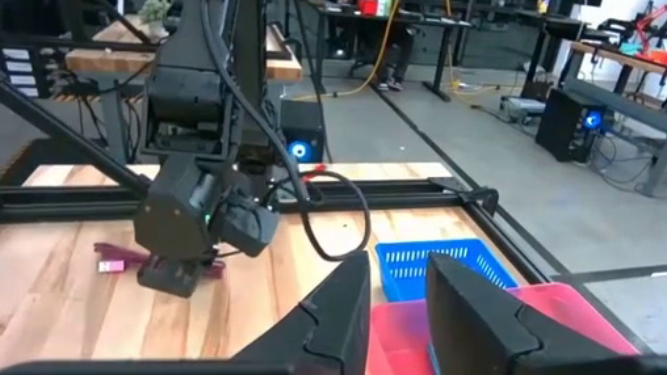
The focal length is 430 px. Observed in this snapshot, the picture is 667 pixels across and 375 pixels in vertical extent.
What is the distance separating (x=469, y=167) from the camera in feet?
10.14

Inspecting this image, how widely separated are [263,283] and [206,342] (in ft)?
0.36

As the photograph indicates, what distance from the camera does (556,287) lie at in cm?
47.5

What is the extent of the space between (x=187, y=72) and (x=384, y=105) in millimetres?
3988

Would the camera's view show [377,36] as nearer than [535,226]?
No

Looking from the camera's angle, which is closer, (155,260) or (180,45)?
(180,45)

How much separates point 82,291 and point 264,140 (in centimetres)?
28.9

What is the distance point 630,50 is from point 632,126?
600 millimetres

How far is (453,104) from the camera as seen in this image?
4507 mm

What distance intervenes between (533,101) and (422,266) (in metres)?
4.32

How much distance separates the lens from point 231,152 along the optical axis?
0.36 m

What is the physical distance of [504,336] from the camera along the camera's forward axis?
66 mm

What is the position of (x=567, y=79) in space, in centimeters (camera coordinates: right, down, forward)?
(205.4, -95.2, 361.1)

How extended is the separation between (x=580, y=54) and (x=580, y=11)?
42.5cm

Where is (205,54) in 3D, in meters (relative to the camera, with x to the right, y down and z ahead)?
(-0.101, -0.106, 0.352)

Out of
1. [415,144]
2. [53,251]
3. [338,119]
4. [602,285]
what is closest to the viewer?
[53,251]

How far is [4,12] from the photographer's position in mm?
1618

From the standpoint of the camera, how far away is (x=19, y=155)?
7.742ft

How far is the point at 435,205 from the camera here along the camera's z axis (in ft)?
2.47

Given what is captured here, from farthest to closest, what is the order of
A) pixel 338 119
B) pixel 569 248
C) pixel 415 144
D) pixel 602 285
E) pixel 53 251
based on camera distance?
1. pixel 338 119
2. pixel 415 144
3. pixel 569 248
4. pixel 602 285
5. pixel 53 251

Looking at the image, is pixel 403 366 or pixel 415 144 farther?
pixel 415 144

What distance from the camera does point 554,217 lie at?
2524 mm

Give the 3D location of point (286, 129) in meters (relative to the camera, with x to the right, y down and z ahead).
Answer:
(-0.214, -0.273, 2.039)
